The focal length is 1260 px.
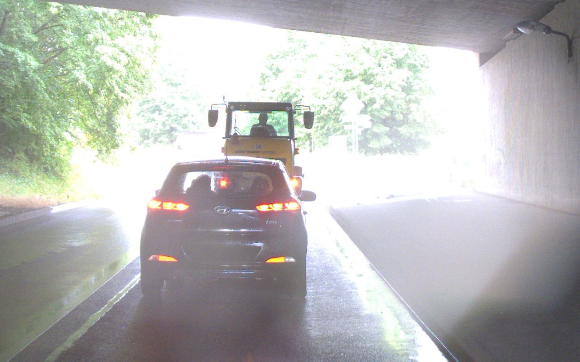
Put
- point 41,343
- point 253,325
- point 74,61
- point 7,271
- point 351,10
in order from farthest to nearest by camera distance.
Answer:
point 74,61, point 351,10, point 7,271, point 253,325, point 41,343

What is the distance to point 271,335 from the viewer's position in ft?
34.8

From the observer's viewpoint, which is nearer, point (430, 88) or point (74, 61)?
point (74, 61)

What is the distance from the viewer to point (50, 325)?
11.0 meters

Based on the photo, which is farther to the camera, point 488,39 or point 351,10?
point 488,39

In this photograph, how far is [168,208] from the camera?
12357mm

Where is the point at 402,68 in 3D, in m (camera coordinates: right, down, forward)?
(6.40, -6.35, 71.47)

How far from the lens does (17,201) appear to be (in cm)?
3025

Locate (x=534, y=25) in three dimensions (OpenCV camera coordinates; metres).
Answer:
(6.32, -4.00, 32.64)

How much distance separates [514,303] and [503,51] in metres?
26.8

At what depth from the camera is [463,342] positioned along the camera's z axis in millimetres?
9664

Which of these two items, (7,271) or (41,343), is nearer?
(41,343)

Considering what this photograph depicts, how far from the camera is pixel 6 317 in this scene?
38.0 feet

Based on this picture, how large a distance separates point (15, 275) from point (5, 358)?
617 cm

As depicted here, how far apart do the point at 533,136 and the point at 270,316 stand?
20.8 m

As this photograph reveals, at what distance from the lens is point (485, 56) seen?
38.8m

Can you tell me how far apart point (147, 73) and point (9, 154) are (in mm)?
5241

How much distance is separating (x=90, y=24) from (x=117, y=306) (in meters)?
25.6

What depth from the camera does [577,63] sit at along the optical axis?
2692cm

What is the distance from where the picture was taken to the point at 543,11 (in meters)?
30.5

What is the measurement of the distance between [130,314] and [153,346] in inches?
73.4

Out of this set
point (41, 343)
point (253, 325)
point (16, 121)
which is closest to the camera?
point (41, 343)

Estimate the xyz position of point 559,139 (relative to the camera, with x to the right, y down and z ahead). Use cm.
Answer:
(613, -95, 2881)
